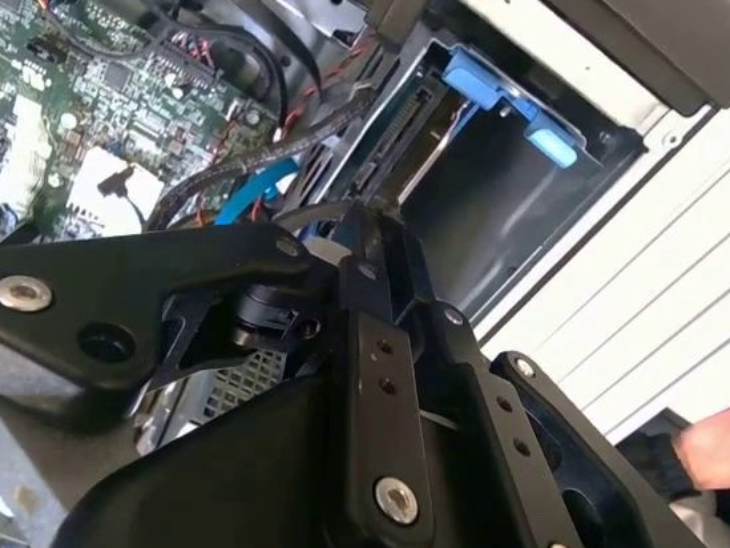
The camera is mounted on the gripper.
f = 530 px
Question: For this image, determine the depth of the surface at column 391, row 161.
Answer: 17.0 cm

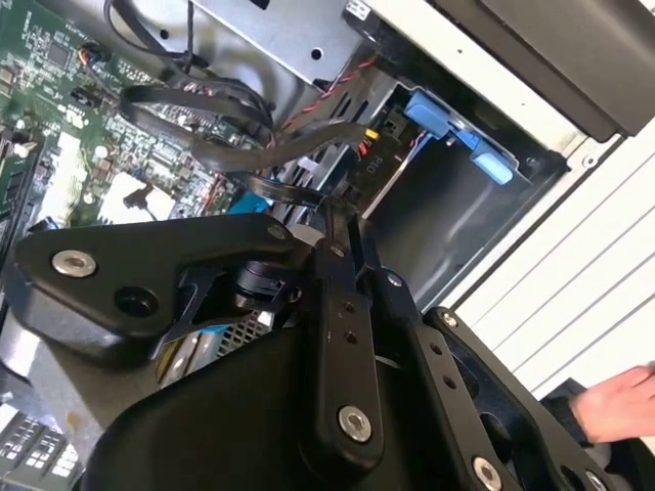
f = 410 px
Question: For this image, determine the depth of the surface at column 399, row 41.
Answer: 14.1 cm

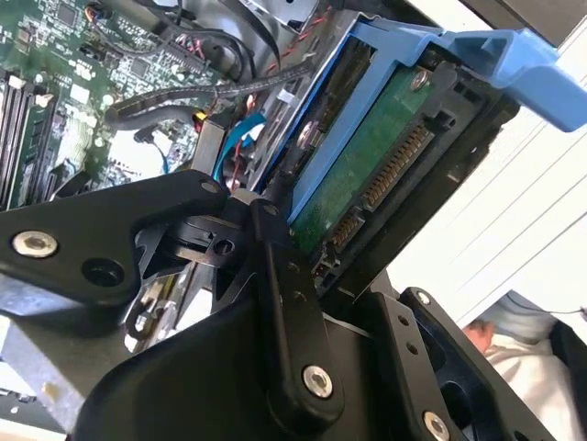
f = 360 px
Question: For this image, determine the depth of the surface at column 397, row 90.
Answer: 10.4 cm

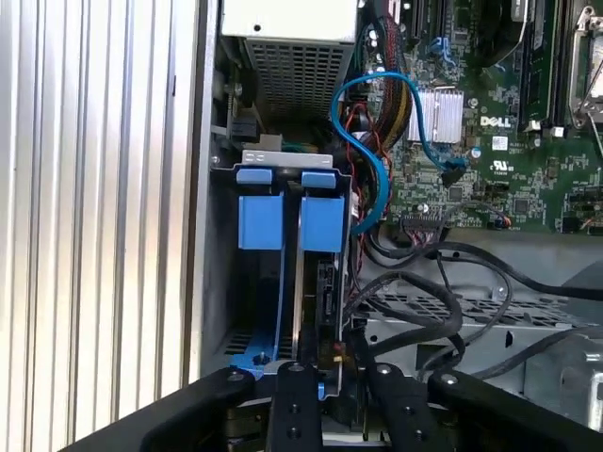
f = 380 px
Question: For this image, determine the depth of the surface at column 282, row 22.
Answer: 16.9 cm

